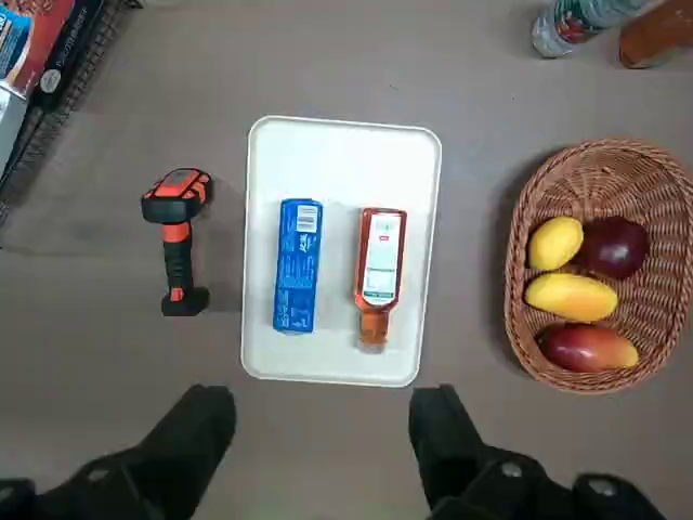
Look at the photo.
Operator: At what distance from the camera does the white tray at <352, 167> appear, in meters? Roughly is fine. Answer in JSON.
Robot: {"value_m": 0.58}
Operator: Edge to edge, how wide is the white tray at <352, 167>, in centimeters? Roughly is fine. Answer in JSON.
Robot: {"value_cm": 26}
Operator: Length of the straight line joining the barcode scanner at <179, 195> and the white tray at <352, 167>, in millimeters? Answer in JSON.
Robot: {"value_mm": 229}
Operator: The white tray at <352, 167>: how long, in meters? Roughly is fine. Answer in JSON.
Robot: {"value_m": 0.38}
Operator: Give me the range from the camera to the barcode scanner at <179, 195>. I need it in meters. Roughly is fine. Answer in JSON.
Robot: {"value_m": 0.50}
